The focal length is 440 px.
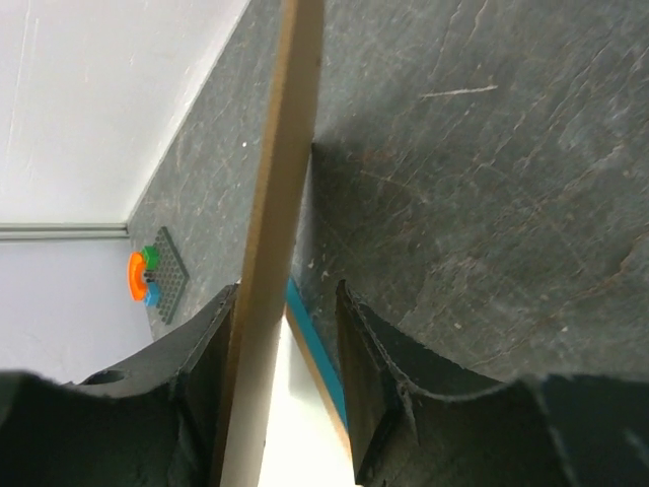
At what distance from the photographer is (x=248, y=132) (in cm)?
57.4

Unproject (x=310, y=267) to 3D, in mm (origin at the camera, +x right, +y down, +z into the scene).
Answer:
(-16, 27, 493)

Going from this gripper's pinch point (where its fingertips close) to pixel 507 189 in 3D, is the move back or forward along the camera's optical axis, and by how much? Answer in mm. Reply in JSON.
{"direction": "forward", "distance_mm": 182}

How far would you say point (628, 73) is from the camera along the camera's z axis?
0.277m

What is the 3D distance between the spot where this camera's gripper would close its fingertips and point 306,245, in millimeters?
347

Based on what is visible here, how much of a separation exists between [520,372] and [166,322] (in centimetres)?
62.0

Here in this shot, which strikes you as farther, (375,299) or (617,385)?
(375,299)

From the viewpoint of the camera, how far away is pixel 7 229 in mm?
827

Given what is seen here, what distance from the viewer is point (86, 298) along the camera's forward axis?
2.881 feet

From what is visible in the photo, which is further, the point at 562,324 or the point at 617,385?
the point at 562,324

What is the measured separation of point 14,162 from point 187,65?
343mm

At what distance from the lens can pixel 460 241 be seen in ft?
1.180

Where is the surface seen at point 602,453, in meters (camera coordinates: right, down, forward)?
(0.019, 0.015, 0.032)

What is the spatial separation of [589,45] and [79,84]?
631 mm

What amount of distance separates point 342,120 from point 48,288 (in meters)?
0.725

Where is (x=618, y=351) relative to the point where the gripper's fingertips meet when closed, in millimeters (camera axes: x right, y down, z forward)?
(195, 50, 135)

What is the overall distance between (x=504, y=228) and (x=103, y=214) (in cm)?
84.6

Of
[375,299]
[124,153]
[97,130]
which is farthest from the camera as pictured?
[124,153]

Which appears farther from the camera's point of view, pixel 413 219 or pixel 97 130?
pixel 97 130

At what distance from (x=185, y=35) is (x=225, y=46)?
0.060 metres

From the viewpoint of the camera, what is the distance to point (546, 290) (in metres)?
0.314

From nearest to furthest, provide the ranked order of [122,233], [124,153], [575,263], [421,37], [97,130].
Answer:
[575,263] < [421,37] < [97,130] < [124,153] < [122,233]

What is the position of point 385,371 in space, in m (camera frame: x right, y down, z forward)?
(0.011, 0.023, 0.078)

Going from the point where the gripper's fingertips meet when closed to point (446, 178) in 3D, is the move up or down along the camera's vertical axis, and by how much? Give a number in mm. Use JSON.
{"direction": "up", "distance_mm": 71}

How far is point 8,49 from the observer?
0.533 meters

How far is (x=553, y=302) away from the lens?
1.018 ft

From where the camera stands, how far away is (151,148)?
30.88 inches
